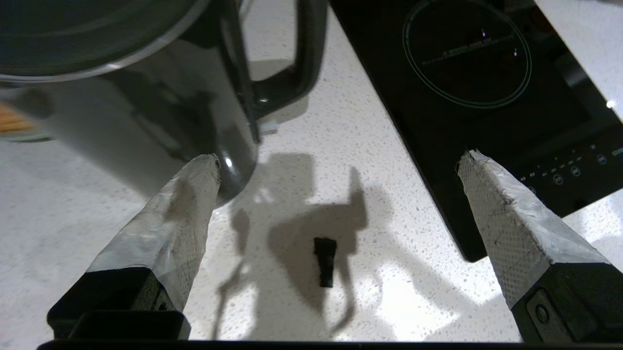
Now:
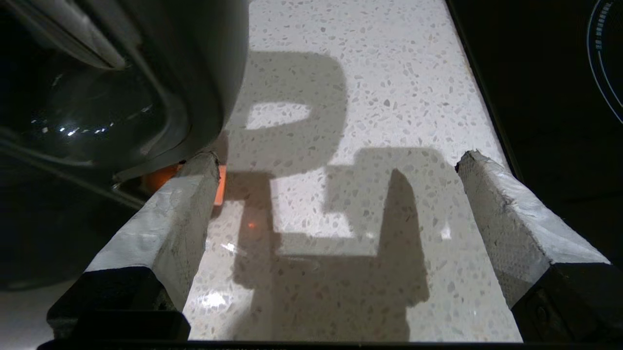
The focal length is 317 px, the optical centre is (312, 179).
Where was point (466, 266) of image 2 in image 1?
[369, 141]
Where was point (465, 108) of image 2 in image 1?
[357, 78]
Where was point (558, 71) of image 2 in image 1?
[391, 57]
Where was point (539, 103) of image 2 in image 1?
[386, 72]
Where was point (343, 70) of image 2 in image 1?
hidden
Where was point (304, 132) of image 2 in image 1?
hidden
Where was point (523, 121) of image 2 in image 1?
[381, 80]
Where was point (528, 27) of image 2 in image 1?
[377, 37]
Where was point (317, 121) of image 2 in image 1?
hidden
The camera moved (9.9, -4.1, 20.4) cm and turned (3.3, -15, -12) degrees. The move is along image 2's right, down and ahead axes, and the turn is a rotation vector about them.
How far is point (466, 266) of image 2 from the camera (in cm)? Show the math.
Same point in image 1: (369, 141)
Lens distortion: small
Corrected for the turn = (369, 141) rotated by (-3.3, 15, 12) degrees = (466, 180)
Parallax in y = 180 - 266 = -86 px
Pixels from centre = 180 - 179 = 1 px
Depth = (focal length * move down - pixels from centre * move ahead) / parallax = (317 * (-4.1) - 1 * 20.4) / (-86) = (-1299.7 - 20.4) / (-86) = -1320.1 / (-86) = 15.3 cm
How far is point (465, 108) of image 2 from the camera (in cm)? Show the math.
Same point in image 1: (357, 78)
Lens distortion: small
Corrected for the turn = (357, 78) rotated by (-3.3, 15, 12) degrees = (465, 111)
Parallax in y = 111 - 108 = 3 px, too small to triangulate
Estimated depth ≈ 18.4 cm
